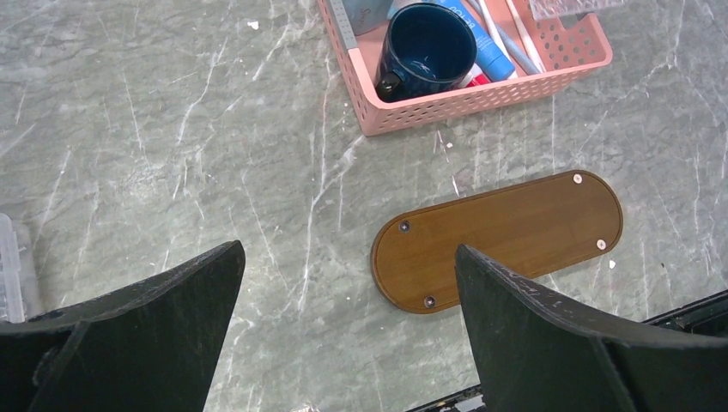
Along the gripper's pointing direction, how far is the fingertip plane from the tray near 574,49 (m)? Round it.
Ignoring sideways offset, the tray near 574,49 is ahead of the fingertips along the gripper's axis by 0.34 m.
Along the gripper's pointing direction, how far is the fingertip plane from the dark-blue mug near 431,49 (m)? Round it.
Ignoring sideways offset, the dark-blue mug near 431,49 is ahead of the fingertips along the gripper's axis by 0.31 m.
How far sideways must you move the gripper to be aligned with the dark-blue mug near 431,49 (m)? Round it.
Measured left/right from the fingertips, the dark-blue mug near 431,49 sits 0.08 m to the right.
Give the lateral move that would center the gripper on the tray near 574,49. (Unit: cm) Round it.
The left-right offset of the tray near 574,49 with respect to the end effector is 25 cm to the right.
